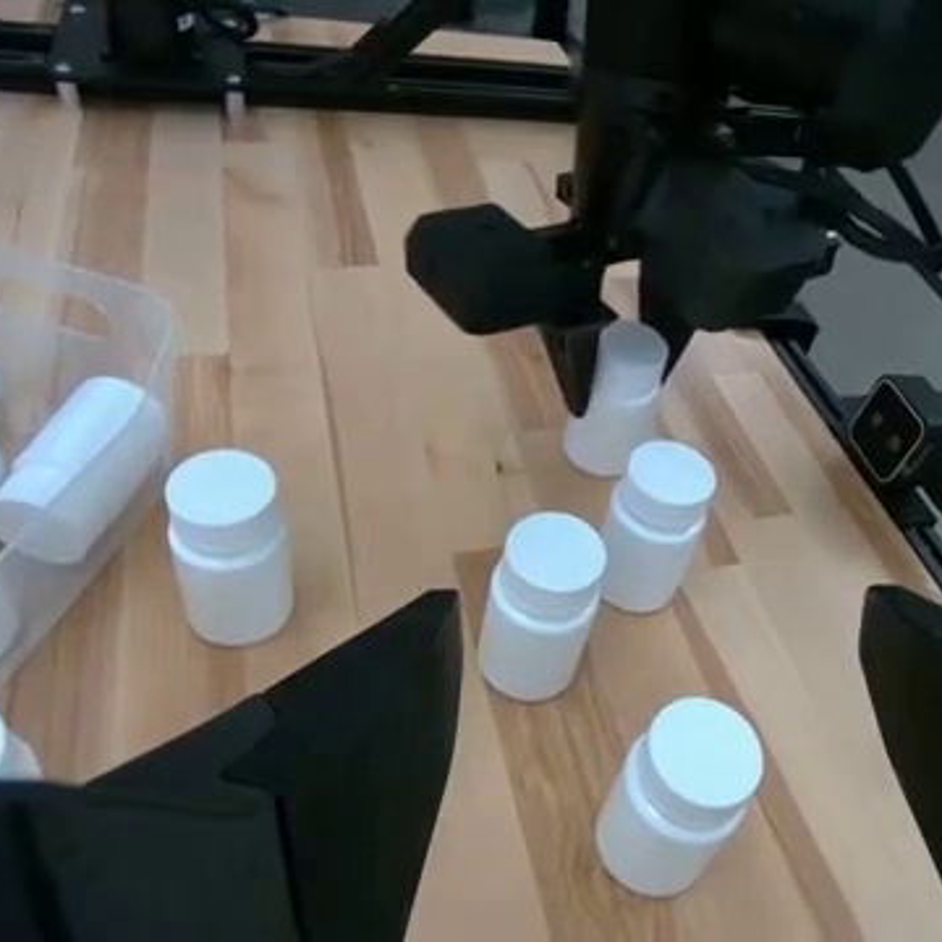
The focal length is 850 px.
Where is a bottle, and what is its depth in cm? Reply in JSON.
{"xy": [673, 812], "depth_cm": 24.8}
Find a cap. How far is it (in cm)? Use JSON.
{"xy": [702, 749], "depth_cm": 25.3}
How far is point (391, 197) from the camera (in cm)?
58.2
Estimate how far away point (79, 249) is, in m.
0.47
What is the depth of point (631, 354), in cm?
38.5
